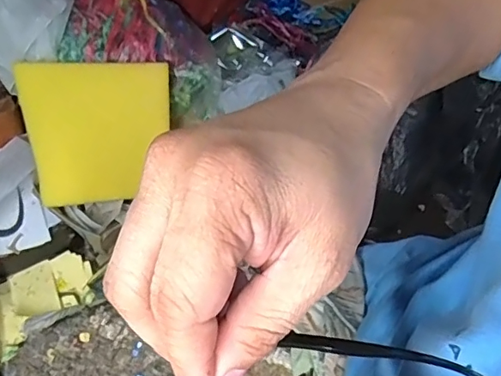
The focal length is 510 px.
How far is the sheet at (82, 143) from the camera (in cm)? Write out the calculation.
Edge pixels: (24, 123), (170, 123)
Actual size ≈ 24.8 cm
Size in the image = 170 - 24 = 146 px
Distance from the camera = focal length * actual size / size in the image = 510 * 24.8 / 146 = 86.6 cm
